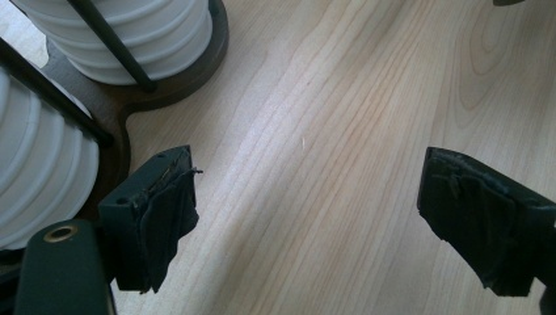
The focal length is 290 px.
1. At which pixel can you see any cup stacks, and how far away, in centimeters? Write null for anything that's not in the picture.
(x=39, y=163), 10.6cm
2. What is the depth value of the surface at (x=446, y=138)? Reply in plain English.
Approximately 17.1cm.
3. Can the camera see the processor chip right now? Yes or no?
No.
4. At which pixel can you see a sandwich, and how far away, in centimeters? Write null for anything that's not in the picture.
null
